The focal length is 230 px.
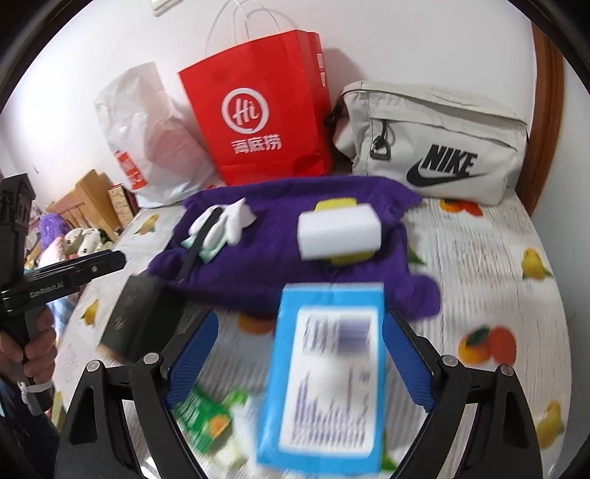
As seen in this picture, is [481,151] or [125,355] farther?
[481,151]

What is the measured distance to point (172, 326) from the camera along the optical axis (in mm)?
244

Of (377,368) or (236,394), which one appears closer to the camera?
(377,368)

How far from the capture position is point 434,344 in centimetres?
18.7

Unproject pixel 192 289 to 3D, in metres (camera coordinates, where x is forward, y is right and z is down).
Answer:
(0.245, -0.128, 0.046)

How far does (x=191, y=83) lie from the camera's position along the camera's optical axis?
0.282 metres

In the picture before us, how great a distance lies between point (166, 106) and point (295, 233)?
1.196 ft

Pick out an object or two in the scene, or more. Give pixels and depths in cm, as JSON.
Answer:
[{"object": "blue box", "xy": [325, 375], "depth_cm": 14.2}, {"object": "grey Nike pouch", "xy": [435, 147], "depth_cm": 25.9}, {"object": "red paper bag", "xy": [257, 118], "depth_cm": 31.8}, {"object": "dark green booklet", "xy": [136, 316], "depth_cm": 19.9}, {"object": "green packet", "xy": [207, 416], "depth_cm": 14.8}, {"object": "purple cloth", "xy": [280, 254], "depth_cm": 29.7}]

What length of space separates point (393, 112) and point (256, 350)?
0.356 m

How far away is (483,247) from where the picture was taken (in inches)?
9.65

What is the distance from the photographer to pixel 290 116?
0.306 meters

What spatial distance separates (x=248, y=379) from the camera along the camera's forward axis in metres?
0.201

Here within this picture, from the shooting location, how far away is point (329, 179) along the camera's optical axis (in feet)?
1.114

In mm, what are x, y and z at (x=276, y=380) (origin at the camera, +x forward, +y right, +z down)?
(146, -17, 95)

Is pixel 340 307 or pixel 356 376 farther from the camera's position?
pixel 340 307

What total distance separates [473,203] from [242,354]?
41.8 cm

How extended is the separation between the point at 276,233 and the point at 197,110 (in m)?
0.276

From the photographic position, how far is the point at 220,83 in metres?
0.277
